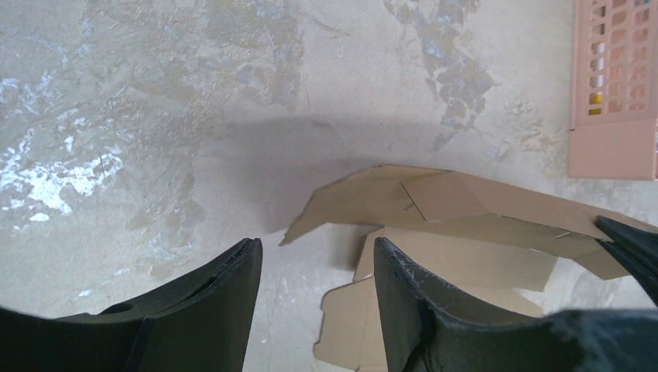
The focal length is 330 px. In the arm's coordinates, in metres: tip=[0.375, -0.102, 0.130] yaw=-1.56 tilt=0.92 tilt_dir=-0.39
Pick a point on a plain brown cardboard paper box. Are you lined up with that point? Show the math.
Plain brown cardboard paper box: pixel (448, 203)
Where the gripper would land, going straight down: (252, 220)
Error right in the image: about 0.087 m
Error up in the image: about 0.017 m
Image right, in the arm's axes = (cos(yaw), sin(yaw)) = (cos(-1.56), sin(-1.56)) = (0.011, -1.000)
Image up, in the arm's axes = (-sin(yaw), cos(yaw)) = (1.000, 0.011)
Move = error right * image right + error up * image up = 0.087 * (0.011, -1.000) + 0.017 * (1.000, 0.011) = (0.018, -0.087) m
Target = tip + move = (0.375, -0.102) + (0.018, -0.087) = (0.393, -0.189) m
Length of the move = sqrt(0.018^2 + (-0.087)^2) = 0.089 m
Lined up (within 0.02 m)? 0.089 >= 0.02, so no
